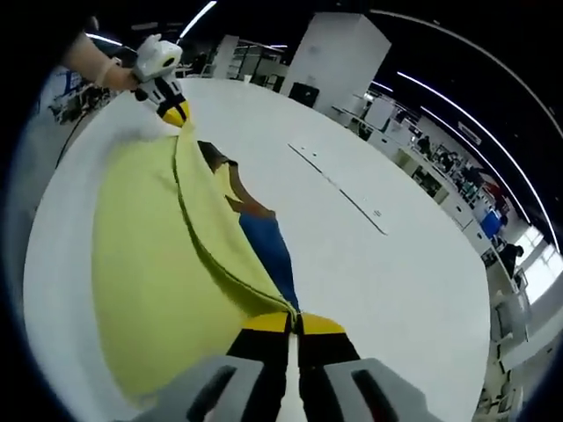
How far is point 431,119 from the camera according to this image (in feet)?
12.35

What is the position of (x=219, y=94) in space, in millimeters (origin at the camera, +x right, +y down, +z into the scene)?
(-322, -582, 640)

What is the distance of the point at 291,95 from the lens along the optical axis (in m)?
2.19

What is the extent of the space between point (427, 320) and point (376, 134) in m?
2.11

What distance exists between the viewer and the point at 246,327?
8.3 centimetres

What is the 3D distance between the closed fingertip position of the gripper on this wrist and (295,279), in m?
0.05

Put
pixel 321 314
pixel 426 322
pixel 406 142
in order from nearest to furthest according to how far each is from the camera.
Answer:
pixel 321 314, pixel 426 322, pixel 406 142

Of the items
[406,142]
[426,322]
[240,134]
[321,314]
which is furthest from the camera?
[406,142]

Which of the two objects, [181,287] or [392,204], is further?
[392,204]

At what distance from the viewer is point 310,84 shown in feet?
6.84

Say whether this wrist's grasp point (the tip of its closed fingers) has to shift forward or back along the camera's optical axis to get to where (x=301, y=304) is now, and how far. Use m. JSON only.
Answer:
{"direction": "forward", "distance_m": 0.030}

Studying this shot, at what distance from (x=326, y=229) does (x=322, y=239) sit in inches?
0.90

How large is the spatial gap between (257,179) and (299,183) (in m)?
0.07

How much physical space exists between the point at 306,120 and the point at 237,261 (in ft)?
2.38

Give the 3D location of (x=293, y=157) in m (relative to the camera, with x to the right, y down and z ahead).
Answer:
(0.005, -0.135, 0.364)

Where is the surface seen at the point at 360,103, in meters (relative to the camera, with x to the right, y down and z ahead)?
(0.874, -1.526, 1.867)

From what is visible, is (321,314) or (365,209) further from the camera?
(365,209)

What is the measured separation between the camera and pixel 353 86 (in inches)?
83.72

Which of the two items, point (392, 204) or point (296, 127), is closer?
point (392, 204)

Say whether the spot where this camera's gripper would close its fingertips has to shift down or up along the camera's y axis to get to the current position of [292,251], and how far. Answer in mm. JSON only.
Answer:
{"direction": "up", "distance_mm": 25}

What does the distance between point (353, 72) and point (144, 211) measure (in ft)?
9.98

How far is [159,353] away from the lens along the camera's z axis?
8.3 centimetres

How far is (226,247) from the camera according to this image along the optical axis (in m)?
0.15

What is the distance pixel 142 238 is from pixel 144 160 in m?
0.15

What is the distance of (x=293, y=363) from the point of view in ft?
0.38

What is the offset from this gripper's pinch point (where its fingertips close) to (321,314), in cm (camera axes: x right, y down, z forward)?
(1.7, 2.9, 2.9)

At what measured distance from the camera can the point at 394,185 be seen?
0.51 metres
